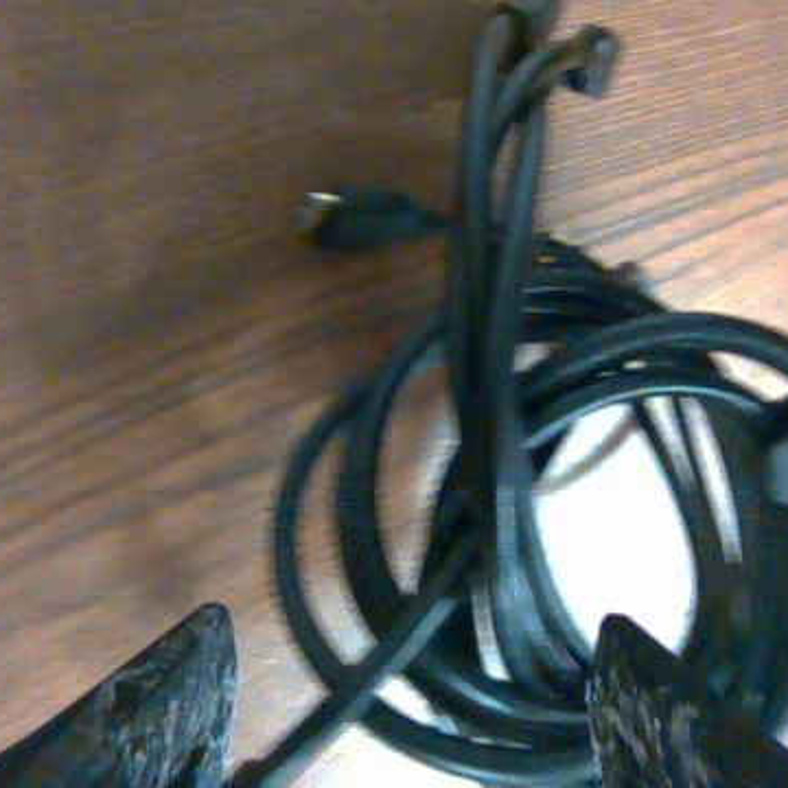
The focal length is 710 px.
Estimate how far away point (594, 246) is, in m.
0.216
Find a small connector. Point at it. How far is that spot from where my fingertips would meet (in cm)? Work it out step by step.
Where the fingertips would meet: at (421, 646), depth ≈ 9.5 cm
Small connector: at (355, 219), depth ≈ 16.8 cm
Forward = object depth - fingertip depth = 16.8 - 9.5 = 7.3 cm
Right of the fingertips ≈ -1.6 cm
Down from the fingertips ≈ -7.5 cm
Straight-line distance = √(forward² + right² + down²) = √(7.3² + (-1.6)² + (-7.5)²) = 10.6 cm
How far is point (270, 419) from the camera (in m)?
0.157
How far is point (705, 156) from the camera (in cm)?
24.8
